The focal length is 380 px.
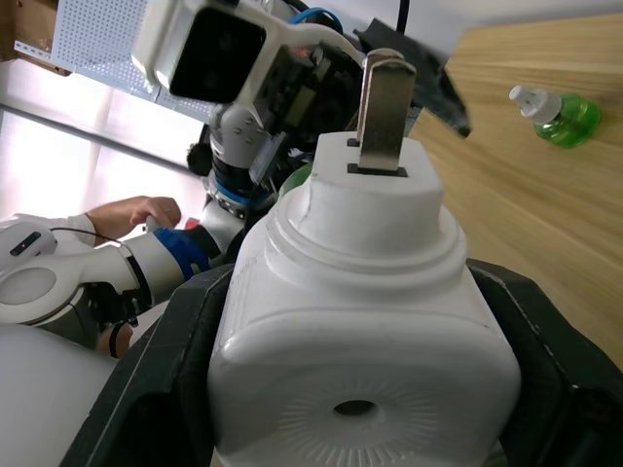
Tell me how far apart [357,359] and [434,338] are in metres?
0.013

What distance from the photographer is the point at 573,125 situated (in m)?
0.338

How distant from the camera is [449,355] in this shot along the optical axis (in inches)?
2.37

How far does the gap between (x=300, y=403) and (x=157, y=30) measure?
0.144m

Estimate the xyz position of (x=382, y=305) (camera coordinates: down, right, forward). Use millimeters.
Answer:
(12, 12, 63)

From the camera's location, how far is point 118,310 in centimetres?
31.3

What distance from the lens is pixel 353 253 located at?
0.208ft

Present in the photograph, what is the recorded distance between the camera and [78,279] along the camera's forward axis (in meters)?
0.298

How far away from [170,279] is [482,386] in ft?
1.030

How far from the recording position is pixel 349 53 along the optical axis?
0.188 metres

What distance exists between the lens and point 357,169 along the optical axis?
6.7 centimetres

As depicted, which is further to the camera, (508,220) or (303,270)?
(508,220)

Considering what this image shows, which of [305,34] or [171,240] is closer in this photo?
[305,34]

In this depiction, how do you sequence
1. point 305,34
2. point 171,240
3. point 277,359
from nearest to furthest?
point 277,359
point 305,34
point 171,240

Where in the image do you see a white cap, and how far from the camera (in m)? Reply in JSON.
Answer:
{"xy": [531, 94], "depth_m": 0.332}

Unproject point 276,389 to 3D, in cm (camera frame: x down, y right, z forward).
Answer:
(2.7, -0.6, 6.4)

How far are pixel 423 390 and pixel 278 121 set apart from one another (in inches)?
6.15

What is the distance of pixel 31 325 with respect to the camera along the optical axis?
263 mm
